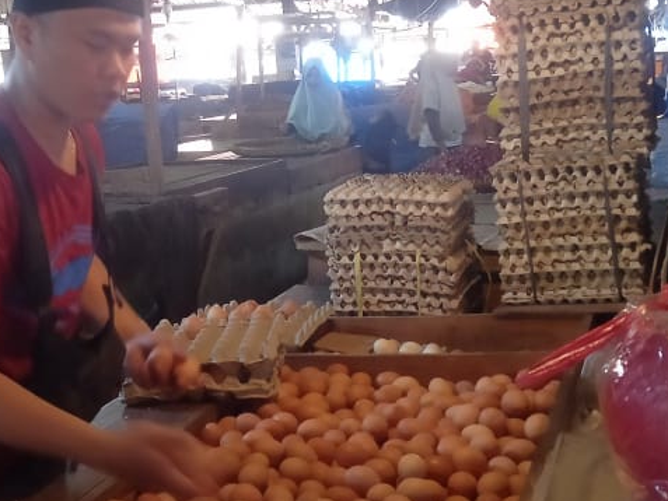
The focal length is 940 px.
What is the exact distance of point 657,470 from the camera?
1.79 metres

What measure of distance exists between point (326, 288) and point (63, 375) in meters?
3.23

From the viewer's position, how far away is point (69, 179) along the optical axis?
1.97m

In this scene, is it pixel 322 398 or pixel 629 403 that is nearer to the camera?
pixel 629 403

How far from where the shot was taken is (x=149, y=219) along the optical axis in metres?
7.01

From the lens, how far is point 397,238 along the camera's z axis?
417 centimetres

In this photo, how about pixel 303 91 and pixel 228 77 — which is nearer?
pixel 303 91

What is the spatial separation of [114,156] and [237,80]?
6220 millimetres

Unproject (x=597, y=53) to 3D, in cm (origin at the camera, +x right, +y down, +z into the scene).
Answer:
(105, -79, 384)

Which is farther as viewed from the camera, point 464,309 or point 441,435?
point 464,309

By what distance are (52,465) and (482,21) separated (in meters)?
23.5

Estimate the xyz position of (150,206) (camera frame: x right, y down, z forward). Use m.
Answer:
(-1.40, -0.34, 7.07)

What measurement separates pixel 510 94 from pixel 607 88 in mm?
378

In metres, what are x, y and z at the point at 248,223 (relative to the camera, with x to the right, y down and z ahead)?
(-0.79, -0.25, 8.63)

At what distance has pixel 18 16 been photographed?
1762 millimetres

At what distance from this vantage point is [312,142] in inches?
464

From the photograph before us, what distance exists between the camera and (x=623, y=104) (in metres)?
3.89

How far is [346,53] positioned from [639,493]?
19146 mm

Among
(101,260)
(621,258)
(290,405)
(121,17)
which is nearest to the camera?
(121,17)

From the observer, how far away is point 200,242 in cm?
777

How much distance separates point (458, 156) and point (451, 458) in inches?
267

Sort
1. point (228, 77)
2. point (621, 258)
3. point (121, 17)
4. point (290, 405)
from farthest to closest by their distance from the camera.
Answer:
point (228, 77)
point (621, 258)
point (290, 405)
point (121, 17)

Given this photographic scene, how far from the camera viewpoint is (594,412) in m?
2.67
